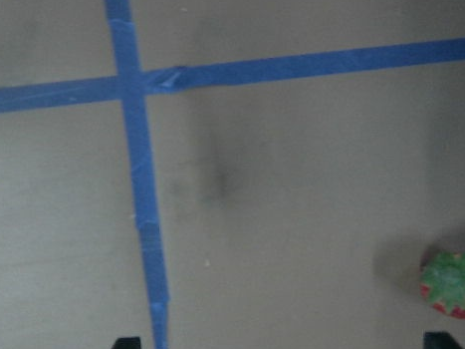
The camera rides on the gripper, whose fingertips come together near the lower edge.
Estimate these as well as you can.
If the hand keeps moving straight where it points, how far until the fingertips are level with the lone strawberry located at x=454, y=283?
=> Approx. 5 cm.
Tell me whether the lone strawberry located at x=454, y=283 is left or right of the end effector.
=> Right.
